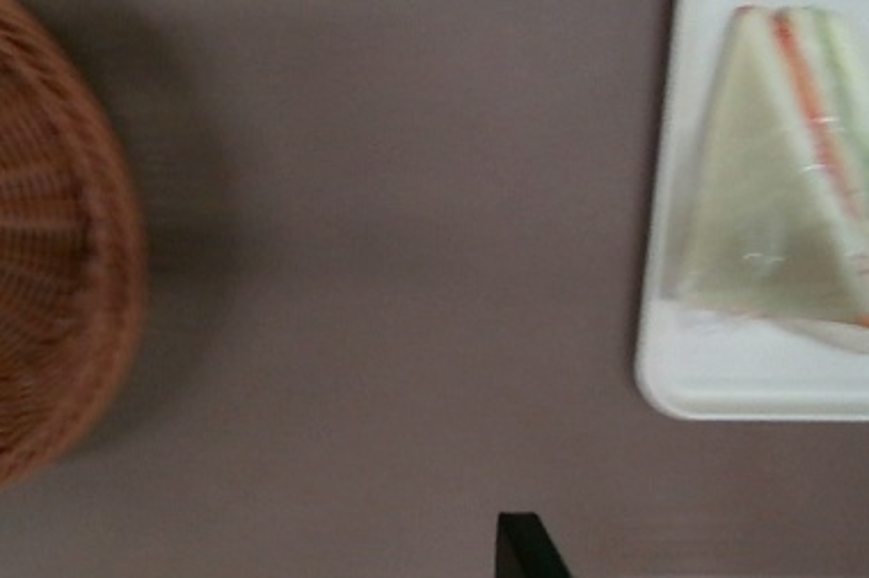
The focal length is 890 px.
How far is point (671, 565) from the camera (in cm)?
51.1
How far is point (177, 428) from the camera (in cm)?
49.4
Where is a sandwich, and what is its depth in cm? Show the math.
Position in the image: (799, 225)
Edges: (804, 320), (841, 18)
Apparent size = √((841 − 804)² + (320 − 18)²) = 304 px
Actual size ≈ 14.4 cm
Depth = focal length × actual size / apparent size = 890 × 14.4 / 304 = 42.2 cm
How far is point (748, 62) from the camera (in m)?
0.41
